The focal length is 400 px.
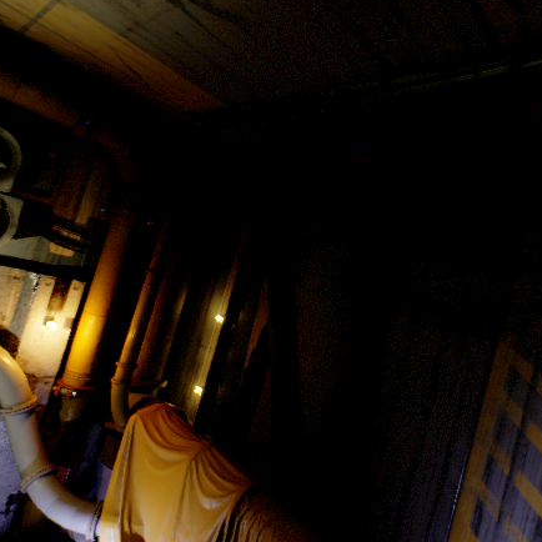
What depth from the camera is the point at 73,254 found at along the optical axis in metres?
7.00

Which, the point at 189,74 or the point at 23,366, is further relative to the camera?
the point at 23,366

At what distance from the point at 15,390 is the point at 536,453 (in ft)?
21.8

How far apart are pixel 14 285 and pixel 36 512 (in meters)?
3.60

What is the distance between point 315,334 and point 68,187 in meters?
4.59

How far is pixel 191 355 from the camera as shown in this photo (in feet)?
26.6

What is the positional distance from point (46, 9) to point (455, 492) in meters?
7.03

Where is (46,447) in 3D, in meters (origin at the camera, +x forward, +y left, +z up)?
(6.70, 3.43, -2.75)

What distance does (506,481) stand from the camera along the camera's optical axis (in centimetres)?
387

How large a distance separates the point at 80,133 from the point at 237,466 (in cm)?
523

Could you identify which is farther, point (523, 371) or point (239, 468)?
point (239, 468)

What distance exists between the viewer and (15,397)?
613 cm

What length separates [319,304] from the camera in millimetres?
6086

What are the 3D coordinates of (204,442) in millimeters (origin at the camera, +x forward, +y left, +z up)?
(5671, 873, -2354)

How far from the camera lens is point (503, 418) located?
3996 mm

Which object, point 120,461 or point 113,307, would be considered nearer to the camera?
point 120,461

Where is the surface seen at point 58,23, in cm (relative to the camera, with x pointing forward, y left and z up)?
(499, 250, 296)

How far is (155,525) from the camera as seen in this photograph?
557 centimetres

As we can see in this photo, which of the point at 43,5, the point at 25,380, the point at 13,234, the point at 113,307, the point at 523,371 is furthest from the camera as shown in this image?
the point at 113,307

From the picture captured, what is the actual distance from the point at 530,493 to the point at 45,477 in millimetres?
6154

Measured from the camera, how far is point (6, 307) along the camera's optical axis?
247 inches

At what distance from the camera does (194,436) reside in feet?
19.4

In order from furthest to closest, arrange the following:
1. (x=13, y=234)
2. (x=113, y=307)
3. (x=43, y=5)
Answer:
1. (x=113, y=307)
2. (x=13, y=234)
3. (x=43, y=5)
